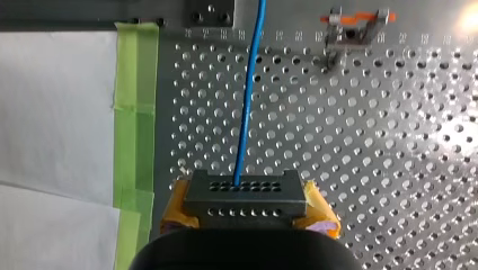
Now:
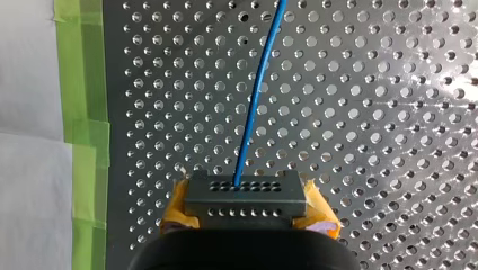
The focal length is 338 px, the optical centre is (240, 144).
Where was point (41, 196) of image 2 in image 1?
[87, 251]
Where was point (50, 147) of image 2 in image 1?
[100, 211]
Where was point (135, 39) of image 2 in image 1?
[181, 127]
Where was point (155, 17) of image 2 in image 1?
[198, 111]
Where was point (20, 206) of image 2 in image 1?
[67, 259]
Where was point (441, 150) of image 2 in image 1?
[433, 233]
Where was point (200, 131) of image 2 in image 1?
hidden
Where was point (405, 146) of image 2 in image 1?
[403, 228]
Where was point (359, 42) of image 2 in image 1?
[365, 142]
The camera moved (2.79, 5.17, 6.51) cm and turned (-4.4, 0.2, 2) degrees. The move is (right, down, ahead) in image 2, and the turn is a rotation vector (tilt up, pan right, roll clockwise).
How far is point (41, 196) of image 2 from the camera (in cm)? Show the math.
Match in image 1: (87, 251)
Lens distortion: small
Corrected for the turn = (87, 251) rotated by (4.4, -0.2, -2) degrees = (92, 228)
Parallax in x = 92 - 41 = 51 px
Pixels from centre = 92 - 240 = -148 px
Depth = (focal length * move right - pixels from centre * move ahead) / parallax = (338 * 2.79 - (-148) * 6.51) / 51 = (943.02 - (-963.48)) / 51 = 1906.5 / 51 = 37.4 cm
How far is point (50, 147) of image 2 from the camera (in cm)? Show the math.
Match in image 1: (100, 211)
Lens distortion: small
Corrected for the turn = (100, 211) rotated by (4.4, -0.2, -2) degrees = (102, 189)
Parallax in x = 102 - 50 = 52 px
Pixels from centre = 102 - 240 = -138 px
Depth = (focal length * move right - pixels from centre * move ahead) / parallax = (338 * 2.79 - (-138) * 6.51) / 52 = (943.02 - (-898.38)) / 52 = 1841.4 / 52 = 35.4 cm
